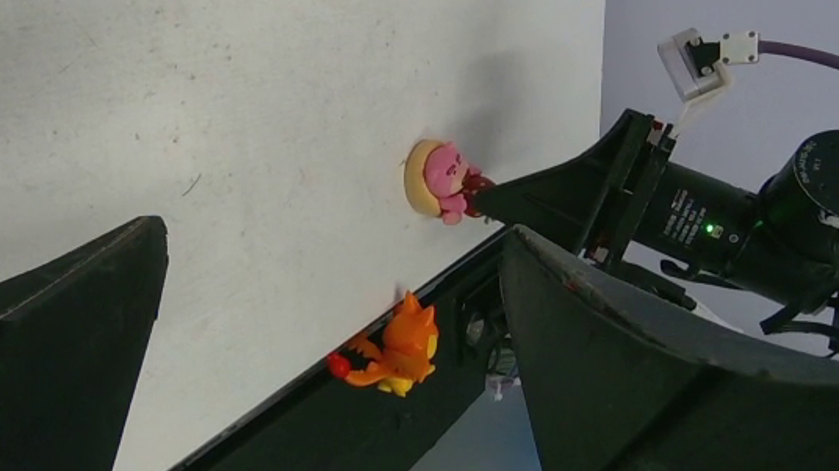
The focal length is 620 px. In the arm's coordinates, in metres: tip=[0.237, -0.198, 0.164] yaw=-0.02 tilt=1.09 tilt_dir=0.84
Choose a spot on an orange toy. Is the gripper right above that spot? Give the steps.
Orange toy: pixel (398, 365)
Where the gripper would land: (45, 171)
Gap right in the image ≈ 0.223 m
Gap up in the image ≈ -0.163 m
Image right, in the arm's axes = (cos(yaw), sin(yaw)) = (cos(-0.02), sin(-0.02)) = (1.000, -0.020)
Image up, in the arm's axes = (-sin(yaw), cos(yaw)) = (0.020, 1.000)
Move = gap right × image right + gap up × image up = 0.223 × (1.000, -0.020) + (-0.163) × (0.020, 1.000) = (0.220, -0.167) m
New position = tip + move = (0.237, -0.198) + (0.220, -0.167) = (0.457, -0.365) m
Distance to move = √(0.220² + (-0.167)²) = 0.276 m
Lined up (within 0.02 m)? 0.276 ≥ 0.02, so no
